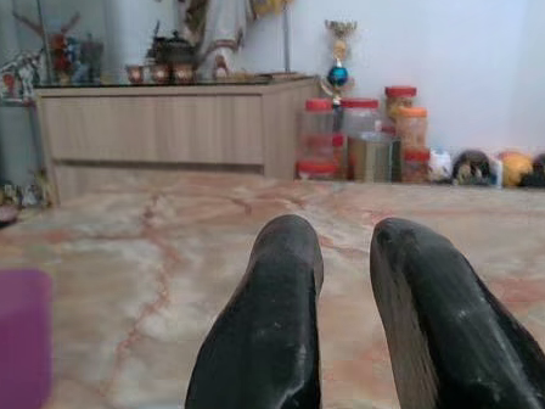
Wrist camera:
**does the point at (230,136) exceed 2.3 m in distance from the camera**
nope

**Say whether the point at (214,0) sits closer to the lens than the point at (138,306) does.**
nope

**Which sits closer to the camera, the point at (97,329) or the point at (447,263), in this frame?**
the point at (447,263)

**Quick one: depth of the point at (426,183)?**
1.35 m

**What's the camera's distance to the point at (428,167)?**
1.36 m

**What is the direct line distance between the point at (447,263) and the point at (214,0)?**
1.32 m

